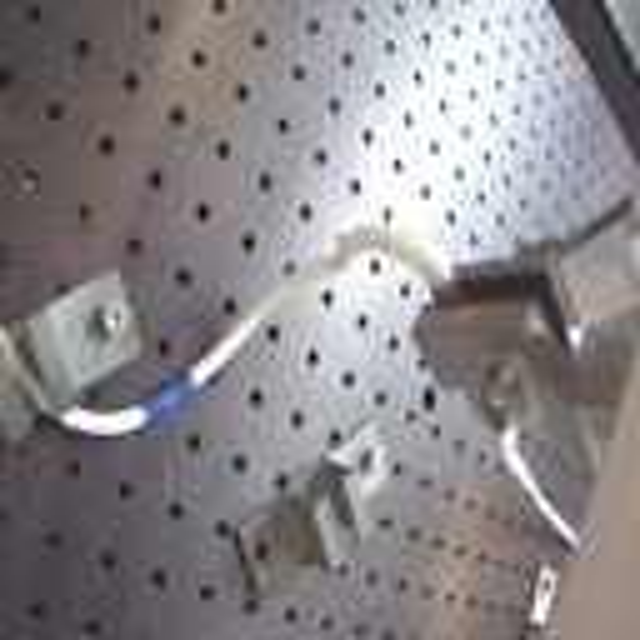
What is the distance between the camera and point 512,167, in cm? 37.3 cm
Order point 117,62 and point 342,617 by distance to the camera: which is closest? point 117,62
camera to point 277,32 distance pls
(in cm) 25.5 cm
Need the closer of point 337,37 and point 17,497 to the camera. point 17,497
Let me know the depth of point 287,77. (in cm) 25.9 cm
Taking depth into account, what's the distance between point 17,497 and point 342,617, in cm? 18.0 cm
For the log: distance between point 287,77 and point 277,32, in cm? 1.9 cm
